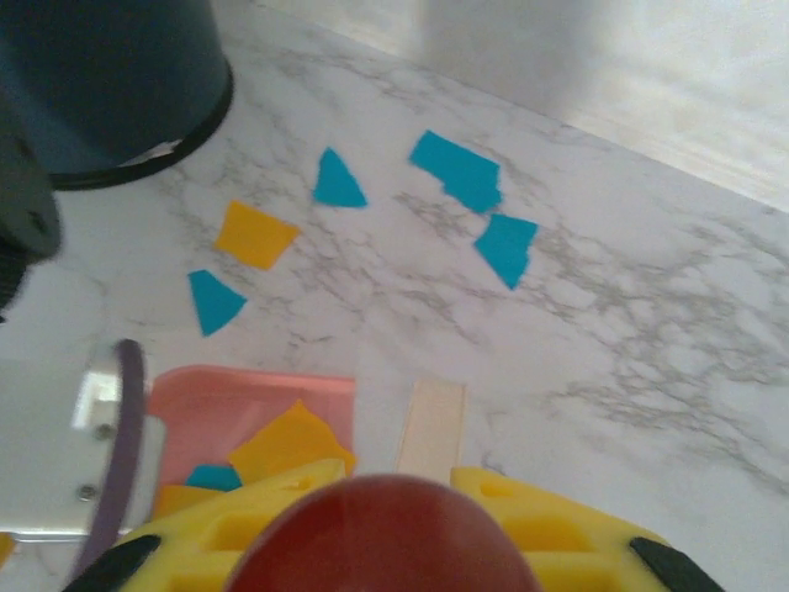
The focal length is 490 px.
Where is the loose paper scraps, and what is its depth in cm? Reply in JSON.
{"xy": [255, 233], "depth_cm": 36.9}
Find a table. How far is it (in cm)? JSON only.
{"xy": [641, 345], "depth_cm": 35.4}
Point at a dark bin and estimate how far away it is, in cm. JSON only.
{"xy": [99, 86], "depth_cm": 32.0}
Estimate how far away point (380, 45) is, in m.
0.490
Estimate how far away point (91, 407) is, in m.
0.163
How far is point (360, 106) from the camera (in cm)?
45.1
